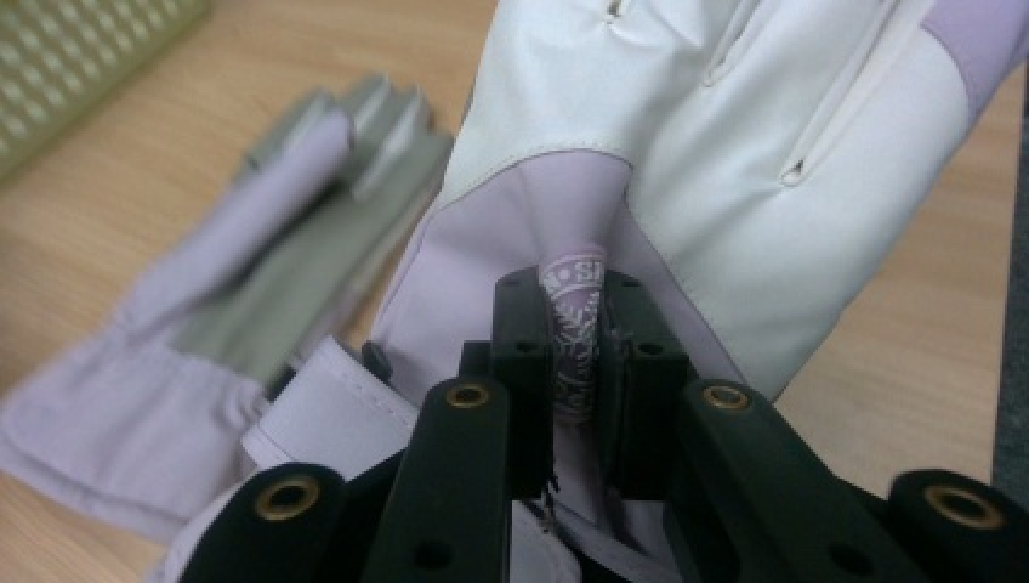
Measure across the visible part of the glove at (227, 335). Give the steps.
Actual span ≈ 22.2 cm
Endpoints: (63, 501), (428, 132)
Apparent span = √((428 − 63)² + (501 − 132)²) = 519 px
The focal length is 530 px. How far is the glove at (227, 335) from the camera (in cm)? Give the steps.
Distance = focal length × actual span ÷ apparent span = 530 × 22.2 ÷ 519 = 22.7 cm
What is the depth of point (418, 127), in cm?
28.2
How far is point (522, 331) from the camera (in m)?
0.08
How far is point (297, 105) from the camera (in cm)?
30.3
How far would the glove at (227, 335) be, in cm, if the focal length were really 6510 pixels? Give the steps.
Distance = focal length × actual span ÷ apparent span = 6510 × 22.2 ÷ 519 = 278.5 cm
